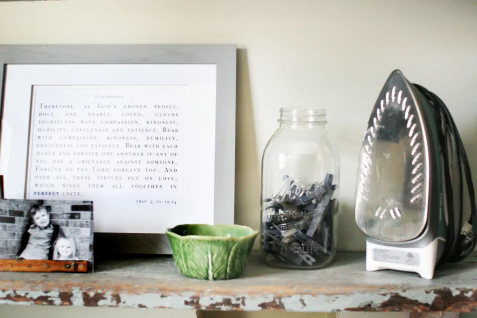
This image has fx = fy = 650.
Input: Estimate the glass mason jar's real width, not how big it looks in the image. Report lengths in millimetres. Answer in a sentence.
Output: For the glass mason jar, the width is 122 millimetres.
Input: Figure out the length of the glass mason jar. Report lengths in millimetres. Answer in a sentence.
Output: In real life, the glass mason jar is about 260 millimetres long.
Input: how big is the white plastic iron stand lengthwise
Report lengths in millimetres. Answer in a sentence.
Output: Lengthwise, the white plastic iron stand comes in at around 106 millimetres.
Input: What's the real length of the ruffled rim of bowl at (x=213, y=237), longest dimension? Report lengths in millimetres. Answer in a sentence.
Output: A ruler laid along the ruffled rim of bowl at (x=213, y=237) would read about 135 millimetres.
